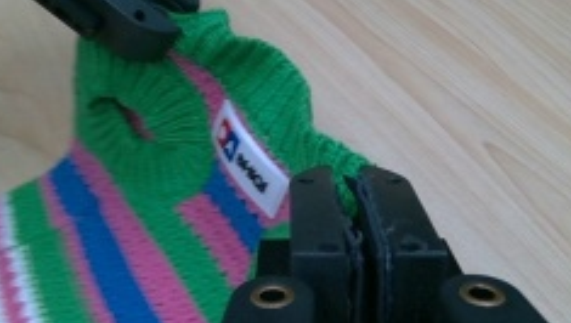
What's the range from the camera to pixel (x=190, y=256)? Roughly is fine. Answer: 8 inches
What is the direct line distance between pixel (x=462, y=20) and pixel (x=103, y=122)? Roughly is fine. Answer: 8 inches
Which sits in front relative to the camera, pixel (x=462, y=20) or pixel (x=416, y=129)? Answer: pixel (x=416, y=129)
